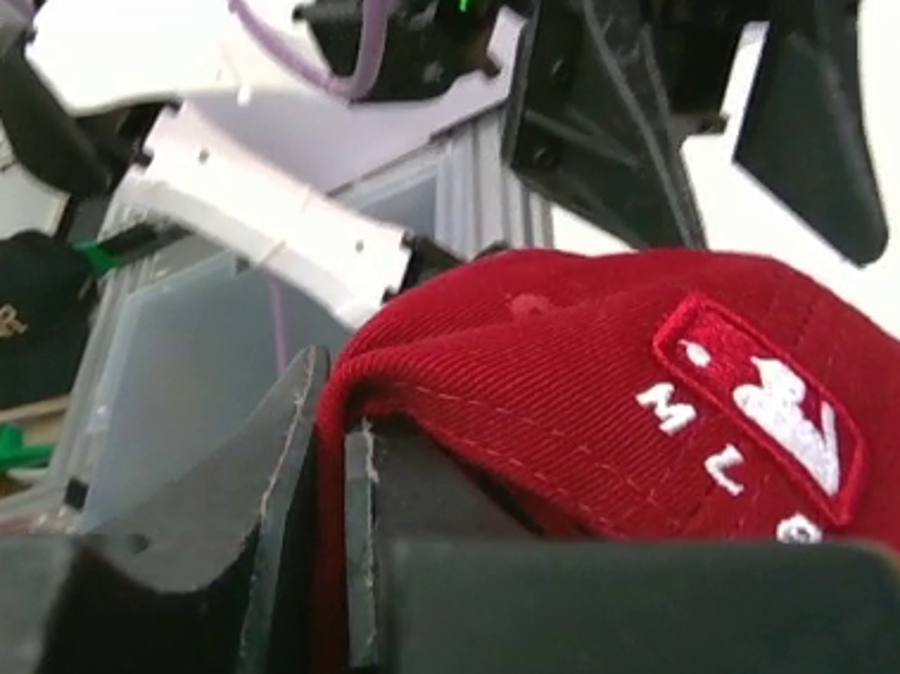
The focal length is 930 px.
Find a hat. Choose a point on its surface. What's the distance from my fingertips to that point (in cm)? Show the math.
Where the fingertips would meet: pixel (343, 366), depth ≈ 14.9 cm
Hat: pixel (27, 297), depth ≈ 123.9 cm
Forward = object depth - fingertip depth = 123.9 - 14.9 = 109.0 cm
Right of the fingertips ≈ -46.9 cm
Down from the fingertips ≈ 3.0 cm
Straight-line distance = √(forward² + right² + down²) = √(109.0² + (-46.9)² + 3.0²) = 118.7 cm
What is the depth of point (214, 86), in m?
0.486
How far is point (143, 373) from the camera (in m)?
1.056
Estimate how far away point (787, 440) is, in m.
0.108
